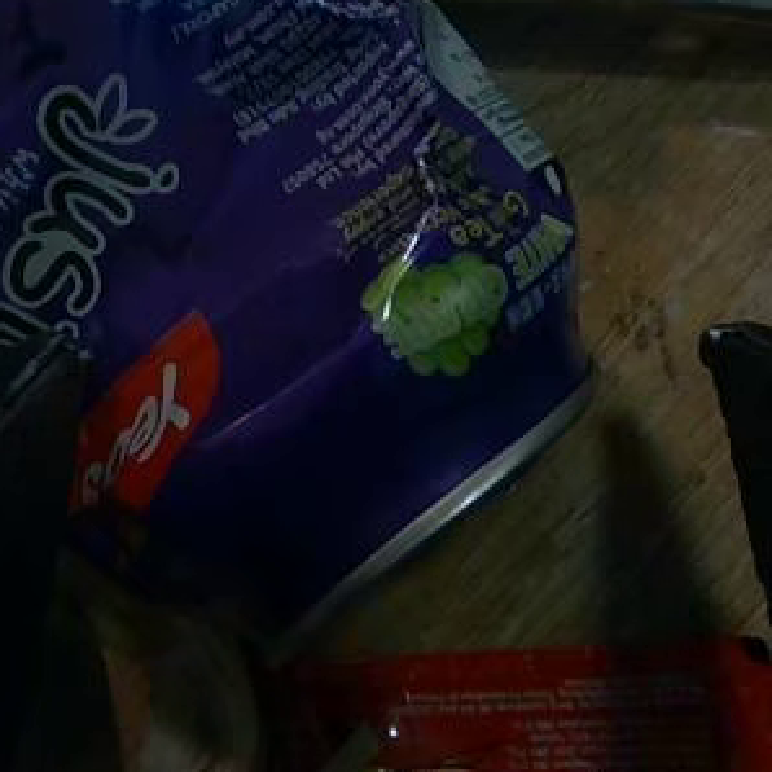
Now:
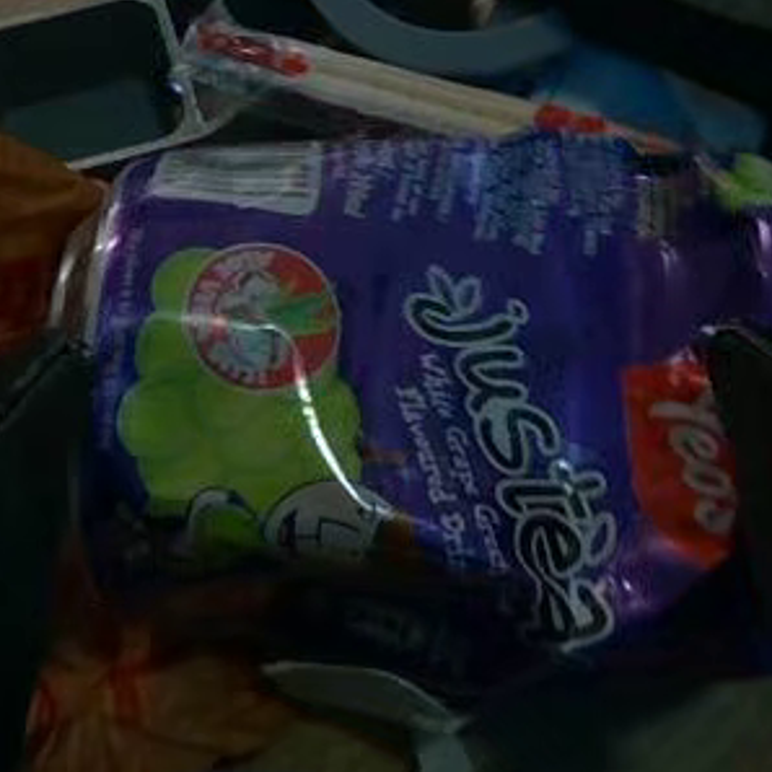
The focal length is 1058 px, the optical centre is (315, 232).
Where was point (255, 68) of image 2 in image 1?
out of view
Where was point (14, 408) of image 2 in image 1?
on the gripper
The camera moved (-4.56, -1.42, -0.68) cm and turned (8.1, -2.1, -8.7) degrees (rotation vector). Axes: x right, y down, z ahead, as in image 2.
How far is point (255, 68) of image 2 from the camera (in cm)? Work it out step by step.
Same point in image 1: out of view, so can't triangulate
Depth ≈ 18.6 cm
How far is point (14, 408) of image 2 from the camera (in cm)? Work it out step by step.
Same point in image 1: it moves with the camera, so can't triangulate
Depth ≈ 8.7 cm
